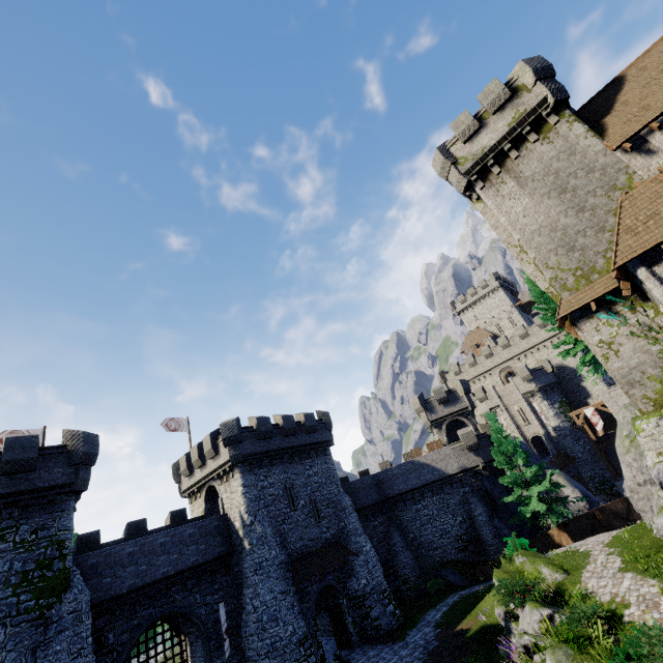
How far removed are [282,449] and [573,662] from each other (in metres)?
21.4

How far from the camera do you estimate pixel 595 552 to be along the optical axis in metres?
17.4

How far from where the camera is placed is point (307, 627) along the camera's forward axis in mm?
22172

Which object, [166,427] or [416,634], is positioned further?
[166,427]

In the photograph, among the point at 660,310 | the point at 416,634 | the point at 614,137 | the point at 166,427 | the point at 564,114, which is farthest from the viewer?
the point at 166,427

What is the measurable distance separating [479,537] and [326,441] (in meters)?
16.4

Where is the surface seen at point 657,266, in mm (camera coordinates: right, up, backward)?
(12976, 2579, -13203)

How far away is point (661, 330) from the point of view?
15.1 meters

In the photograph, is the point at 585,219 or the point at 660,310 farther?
the point at 585,219

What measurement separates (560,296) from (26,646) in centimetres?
3045

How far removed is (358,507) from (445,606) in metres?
10.2

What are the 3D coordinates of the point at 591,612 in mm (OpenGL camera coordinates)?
(9094, -9856, -11617)

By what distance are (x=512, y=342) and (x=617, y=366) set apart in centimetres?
3888

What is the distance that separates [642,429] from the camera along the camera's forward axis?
14672 millimetres

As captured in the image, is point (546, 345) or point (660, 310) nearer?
point (660, 310)

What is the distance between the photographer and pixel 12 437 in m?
17.2

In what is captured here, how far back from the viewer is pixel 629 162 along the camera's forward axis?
16.5 metres

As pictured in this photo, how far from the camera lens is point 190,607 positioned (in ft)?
70.2

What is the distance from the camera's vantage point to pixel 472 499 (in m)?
31.6

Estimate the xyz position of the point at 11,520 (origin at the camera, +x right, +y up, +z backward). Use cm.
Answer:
(-1570, -929, -1628)

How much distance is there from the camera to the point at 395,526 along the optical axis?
32719 millimetres

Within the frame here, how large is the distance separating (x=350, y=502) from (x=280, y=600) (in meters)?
10.1

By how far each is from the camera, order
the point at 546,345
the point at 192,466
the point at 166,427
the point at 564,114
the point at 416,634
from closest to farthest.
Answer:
the point at 564,114 < the point at 416,634 < the point at 192,466 < the point at 166,427 < the point at 546,345
